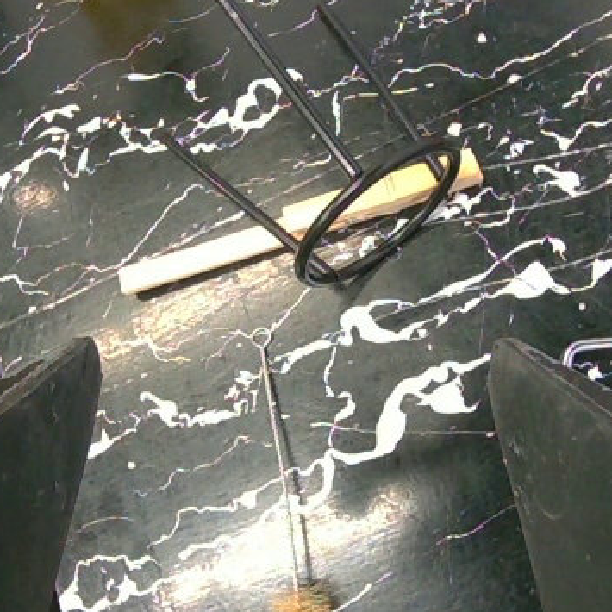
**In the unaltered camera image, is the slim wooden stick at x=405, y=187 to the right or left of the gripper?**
Right

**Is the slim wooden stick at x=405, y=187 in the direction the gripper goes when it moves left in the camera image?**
No

